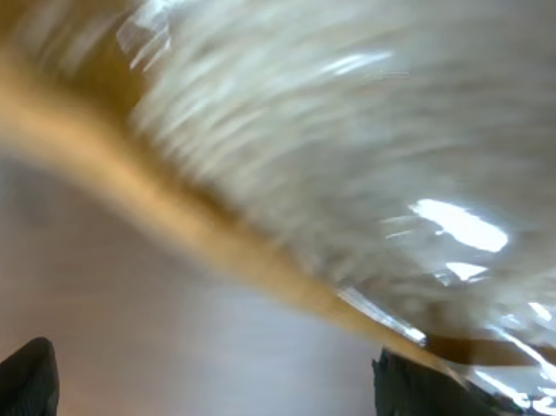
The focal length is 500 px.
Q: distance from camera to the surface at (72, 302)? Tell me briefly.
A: Approximately 4.7 inches.
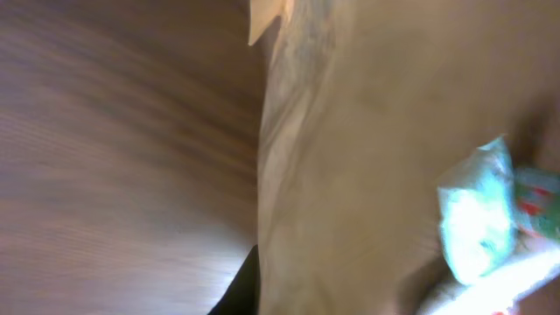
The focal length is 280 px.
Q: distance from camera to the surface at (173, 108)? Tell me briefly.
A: Approximately 6.3 inches.
